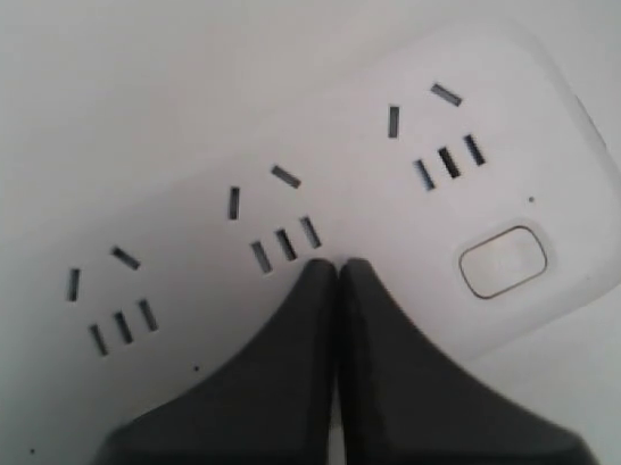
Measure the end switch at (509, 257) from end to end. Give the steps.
True size ≈ 1.9 cm
Edge pixels: (464, 281), (541, 242)
Apparent size = sqrt((541 - 464)^2 + (281 - 242)^2) = 86 px
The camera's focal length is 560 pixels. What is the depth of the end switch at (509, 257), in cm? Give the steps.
Depth = focal length * true size / apparent size = 560 * 1.9 / 86 = 12.4 cm
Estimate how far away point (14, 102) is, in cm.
14.7
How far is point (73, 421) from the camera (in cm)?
12.7
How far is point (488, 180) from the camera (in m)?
0.13
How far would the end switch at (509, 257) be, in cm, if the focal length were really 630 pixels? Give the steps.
Depth = focal length * true size / apparent size = 630 * 1.9 / 86 = 13.9 cm
